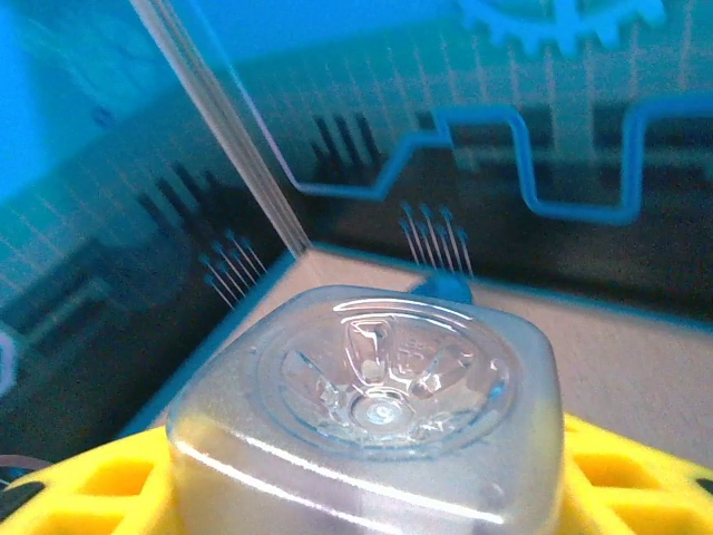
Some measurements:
the spot at x=44, y=48 observed depth (millimeters) = 610
real distance the spot at x=16, y=283 to the spot at x=364, y=128 (millimeters) = 562
camera-to-spot at x=548, y=148 distance (millimeters) = 502
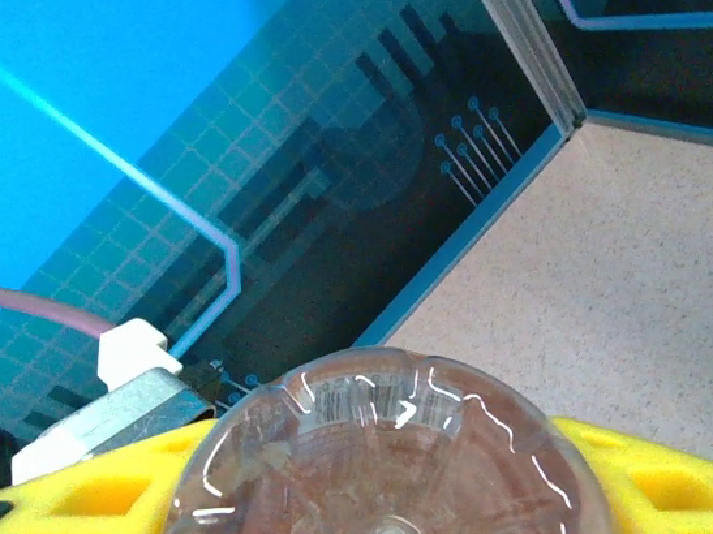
the spot at x=248, y=332 observed depth (millimeters) = 732
real distance the spot at x=224, y=288 to the spot at x=357, y=374 (millimeters) = 638
camera-to-spot at x=544, y=196 distance (millimeters) = 713
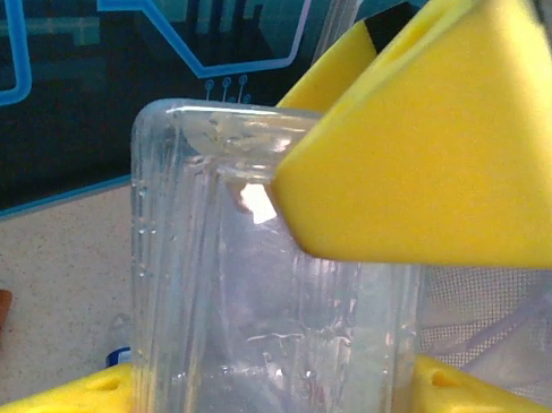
the spot at x=393, y=281 observed depth (millimeters) = 75
real distance the spot at x=345, y=321 to the spot at x=163, y=79 (millimeters) = 648
camera-to-spot at x=218, y=267 distance (millimeters) = 68
